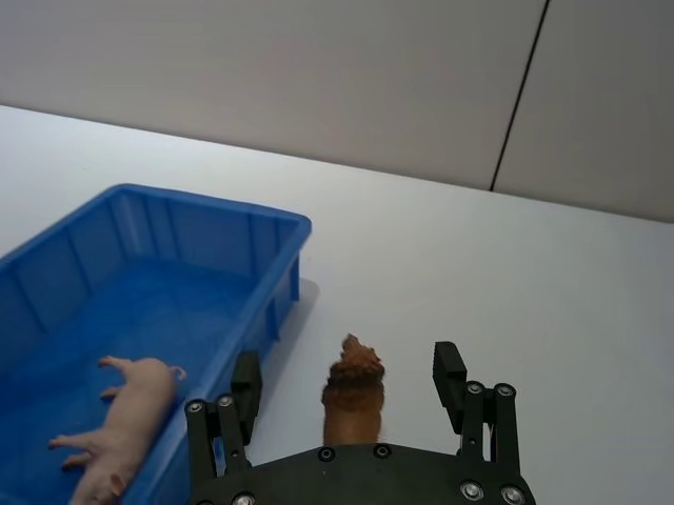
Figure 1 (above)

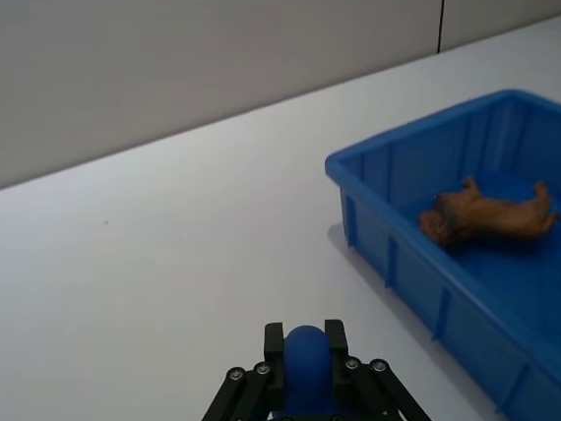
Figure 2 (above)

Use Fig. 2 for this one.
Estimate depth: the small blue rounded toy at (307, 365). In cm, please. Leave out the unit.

15.3

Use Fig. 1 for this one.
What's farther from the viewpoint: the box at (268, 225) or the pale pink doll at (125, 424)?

box

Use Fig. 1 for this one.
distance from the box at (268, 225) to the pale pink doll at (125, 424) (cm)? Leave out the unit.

16.8

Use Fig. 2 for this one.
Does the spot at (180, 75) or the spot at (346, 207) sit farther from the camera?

spot at (180, 75)

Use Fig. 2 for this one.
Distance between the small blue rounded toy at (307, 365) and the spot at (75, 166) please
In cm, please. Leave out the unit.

39.1

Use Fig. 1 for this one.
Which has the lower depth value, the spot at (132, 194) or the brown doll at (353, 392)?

brown doll at (353, 392)

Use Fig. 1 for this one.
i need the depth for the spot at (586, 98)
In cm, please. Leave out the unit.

44.2

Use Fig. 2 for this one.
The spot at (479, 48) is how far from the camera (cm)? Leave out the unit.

56.6

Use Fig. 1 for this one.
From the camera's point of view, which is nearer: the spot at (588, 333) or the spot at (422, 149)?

spot at (588, 333)

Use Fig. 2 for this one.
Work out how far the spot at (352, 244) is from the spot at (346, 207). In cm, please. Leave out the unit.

3.9

